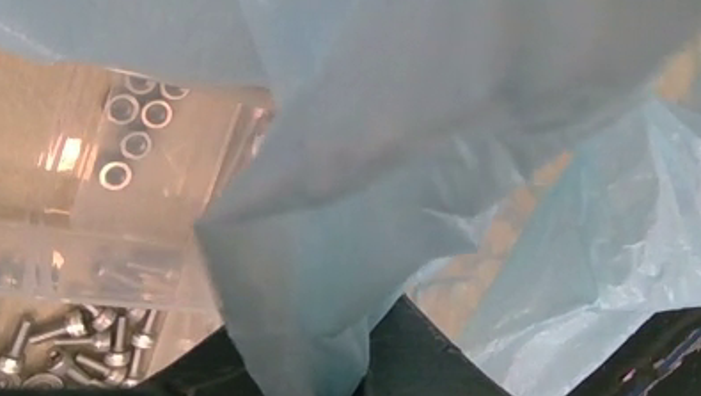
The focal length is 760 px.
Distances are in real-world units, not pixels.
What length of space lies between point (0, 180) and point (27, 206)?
1.1 centimetres

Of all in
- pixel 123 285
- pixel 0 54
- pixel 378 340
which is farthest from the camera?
pixel 123 285

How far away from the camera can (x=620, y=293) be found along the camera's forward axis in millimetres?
158

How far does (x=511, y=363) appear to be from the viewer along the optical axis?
0.155 metres

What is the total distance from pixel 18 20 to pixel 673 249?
16.2 cm

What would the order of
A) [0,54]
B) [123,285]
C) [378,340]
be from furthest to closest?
[123,285], [0,54], [378,340]

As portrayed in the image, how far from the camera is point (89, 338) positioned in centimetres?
25.5

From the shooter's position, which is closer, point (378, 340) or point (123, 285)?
point (378, 340)

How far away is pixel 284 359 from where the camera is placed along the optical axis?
0.273ft

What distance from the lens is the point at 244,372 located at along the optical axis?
0.083 metres

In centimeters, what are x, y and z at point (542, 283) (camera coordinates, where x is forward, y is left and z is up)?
(15.6, -3.9, -1.7)

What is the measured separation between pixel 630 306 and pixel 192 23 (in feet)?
0.430

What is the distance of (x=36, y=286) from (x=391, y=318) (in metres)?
0.172

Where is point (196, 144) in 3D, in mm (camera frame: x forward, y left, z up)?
(241, 48, 17)

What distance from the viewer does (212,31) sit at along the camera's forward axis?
20.8 centimetres

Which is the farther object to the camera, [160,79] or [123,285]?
[123,285]

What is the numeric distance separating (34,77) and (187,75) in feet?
0.137

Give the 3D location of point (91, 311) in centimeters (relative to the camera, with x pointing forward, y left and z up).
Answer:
(25.1, 8.2, -3.5)

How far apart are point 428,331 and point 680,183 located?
0.086 meters

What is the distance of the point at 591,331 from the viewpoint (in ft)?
0.531

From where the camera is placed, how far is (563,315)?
0.514 ft

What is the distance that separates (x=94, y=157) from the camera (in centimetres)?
23.1
